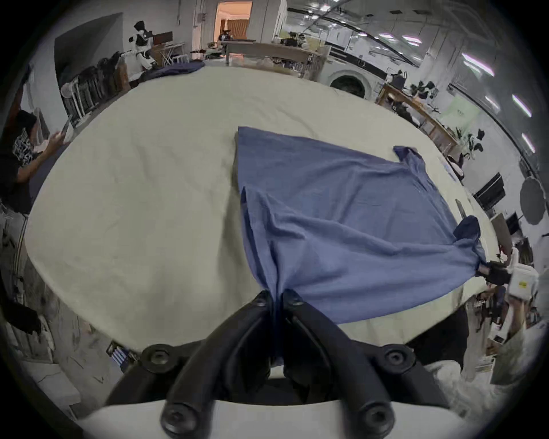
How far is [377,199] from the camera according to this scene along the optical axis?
0.254 m

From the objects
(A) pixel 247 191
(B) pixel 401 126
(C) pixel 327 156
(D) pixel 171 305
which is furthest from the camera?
(B) pixel 401 126

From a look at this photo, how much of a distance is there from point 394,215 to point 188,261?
36.6cm

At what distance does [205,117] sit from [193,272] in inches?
12.95

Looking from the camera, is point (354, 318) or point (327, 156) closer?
point (354, 318)

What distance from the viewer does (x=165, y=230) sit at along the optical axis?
7.18 inches

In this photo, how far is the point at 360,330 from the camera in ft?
0.505

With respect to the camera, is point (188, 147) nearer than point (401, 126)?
Yes

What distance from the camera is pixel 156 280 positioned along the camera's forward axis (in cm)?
15.4

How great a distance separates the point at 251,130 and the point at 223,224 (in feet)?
0.676

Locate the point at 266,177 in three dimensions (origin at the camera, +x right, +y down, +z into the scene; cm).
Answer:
(-1.1, -6.1, 22.9)

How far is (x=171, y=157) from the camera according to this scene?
0.761 feet

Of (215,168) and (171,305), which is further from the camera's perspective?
(215,168)

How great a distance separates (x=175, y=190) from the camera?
0.209 meters

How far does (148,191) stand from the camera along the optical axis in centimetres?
19.6

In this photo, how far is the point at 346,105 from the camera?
22.17 inches

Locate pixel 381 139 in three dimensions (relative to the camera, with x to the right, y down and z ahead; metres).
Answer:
(0.379, -0.289, 0.454)

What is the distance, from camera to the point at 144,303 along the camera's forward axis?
138 millimetres

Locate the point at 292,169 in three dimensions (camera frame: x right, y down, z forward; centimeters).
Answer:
(2.5, -7.4, 23.2)

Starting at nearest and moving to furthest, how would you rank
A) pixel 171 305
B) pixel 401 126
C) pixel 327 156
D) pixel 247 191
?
1. pixel 171 305
2. pixel 247 191
3. pixel 327 156
4. pixel 401 126

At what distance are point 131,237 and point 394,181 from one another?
0.490 metres

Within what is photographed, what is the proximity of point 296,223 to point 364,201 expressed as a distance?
140 mm

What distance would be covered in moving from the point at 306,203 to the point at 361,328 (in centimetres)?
17.8
